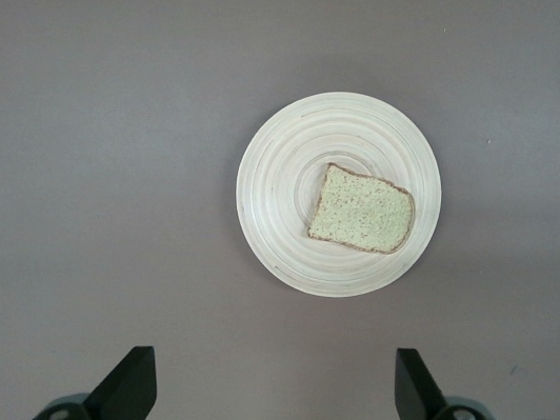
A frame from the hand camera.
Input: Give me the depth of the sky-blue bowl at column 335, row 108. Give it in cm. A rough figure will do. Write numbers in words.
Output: no sky-blue bowl visible
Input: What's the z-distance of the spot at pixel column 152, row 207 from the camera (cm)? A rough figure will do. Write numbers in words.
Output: sixty-six centimetres
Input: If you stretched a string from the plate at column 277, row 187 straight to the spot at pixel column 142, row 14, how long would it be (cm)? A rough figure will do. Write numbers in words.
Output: thirty-three centimetres
